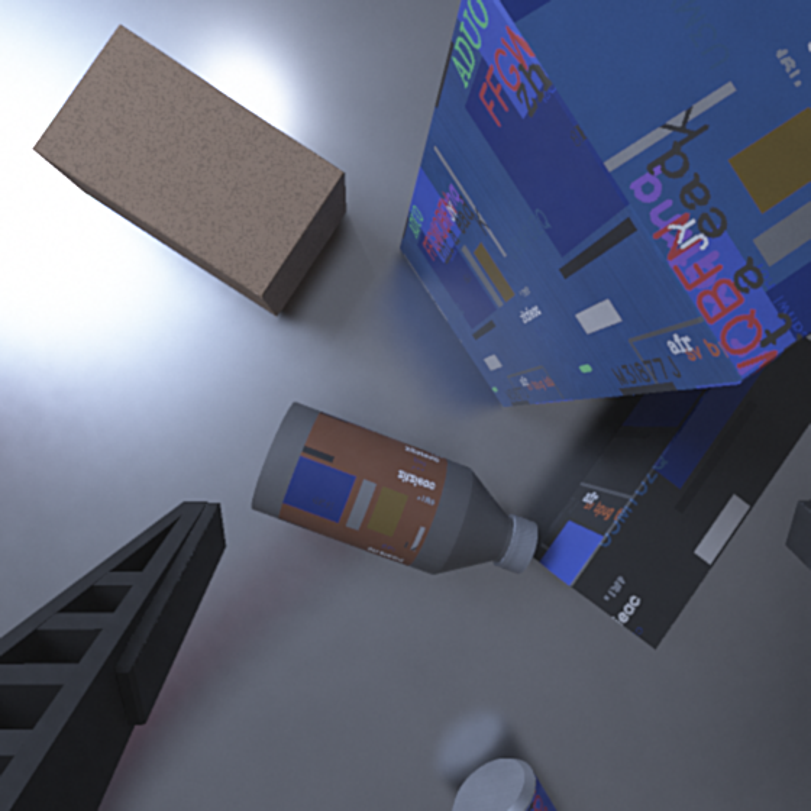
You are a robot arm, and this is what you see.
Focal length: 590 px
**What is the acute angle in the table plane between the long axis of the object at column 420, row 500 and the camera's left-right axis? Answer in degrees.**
21

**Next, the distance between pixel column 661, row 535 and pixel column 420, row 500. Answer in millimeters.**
122

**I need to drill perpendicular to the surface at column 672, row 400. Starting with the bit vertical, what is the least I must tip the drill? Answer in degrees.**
90

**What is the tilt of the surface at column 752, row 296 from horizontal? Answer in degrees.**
0

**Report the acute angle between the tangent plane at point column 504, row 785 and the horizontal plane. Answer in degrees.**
90

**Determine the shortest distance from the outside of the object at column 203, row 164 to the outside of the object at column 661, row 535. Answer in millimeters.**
208

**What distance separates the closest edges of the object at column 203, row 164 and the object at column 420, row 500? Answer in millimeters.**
53

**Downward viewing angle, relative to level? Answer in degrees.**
85

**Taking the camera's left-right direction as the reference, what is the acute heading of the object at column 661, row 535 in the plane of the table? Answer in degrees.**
53

